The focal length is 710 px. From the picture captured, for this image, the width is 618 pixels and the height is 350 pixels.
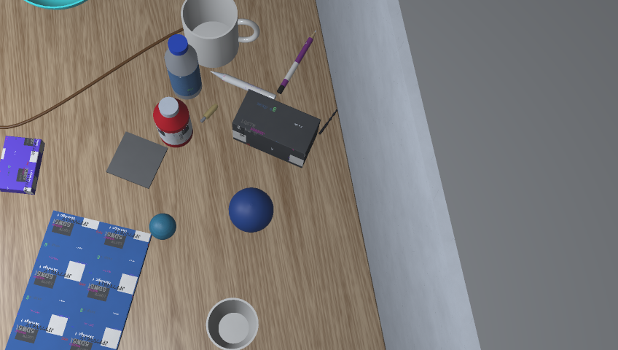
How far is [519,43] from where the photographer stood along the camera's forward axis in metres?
2.278

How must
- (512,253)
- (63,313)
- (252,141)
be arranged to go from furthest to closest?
(512,253), (252,141), (63,313)

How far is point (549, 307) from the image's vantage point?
2.043 metres

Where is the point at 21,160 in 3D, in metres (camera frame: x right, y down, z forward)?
(-0.466, -0.024, 1.148)

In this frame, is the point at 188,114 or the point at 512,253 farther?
the point at 512,253

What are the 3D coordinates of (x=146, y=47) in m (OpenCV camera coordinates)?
(-0.285, -0.222, 1.239)

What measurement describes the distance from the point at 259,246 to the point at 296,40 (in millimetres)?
380

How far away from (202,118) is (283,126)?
0.517 ft

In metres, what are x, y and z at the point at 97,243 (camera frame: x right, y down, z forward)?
(-0.339, 0.110, 1.132)

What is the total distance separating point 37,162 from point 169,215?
23.6 cm

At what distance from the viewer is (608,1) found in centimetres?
234.7

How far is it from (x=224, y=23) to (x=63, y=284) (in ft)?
1.716

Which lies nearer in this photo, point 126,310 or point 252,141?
point 126,310

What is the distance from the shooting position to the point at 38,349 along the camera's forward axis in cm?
108.1

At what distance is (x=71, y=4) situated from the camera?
119.8 cm

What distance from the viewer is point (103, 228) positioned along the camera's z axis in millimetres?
1140

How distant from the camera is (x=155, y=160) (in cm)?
118.4

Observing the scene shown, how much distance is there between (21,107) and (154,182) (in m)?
0.263

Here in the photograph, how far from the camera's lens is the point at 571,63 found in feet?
7.454

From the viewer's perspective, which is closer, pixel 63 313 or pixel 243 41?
pixel 63 313

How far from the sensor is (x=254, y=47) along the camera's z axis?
49.63 inches

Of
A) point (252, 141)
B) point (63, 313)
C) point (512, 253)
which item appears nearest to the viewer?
point (63, 313)

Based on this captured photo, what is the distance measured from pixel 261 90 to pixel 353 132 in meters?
0.449
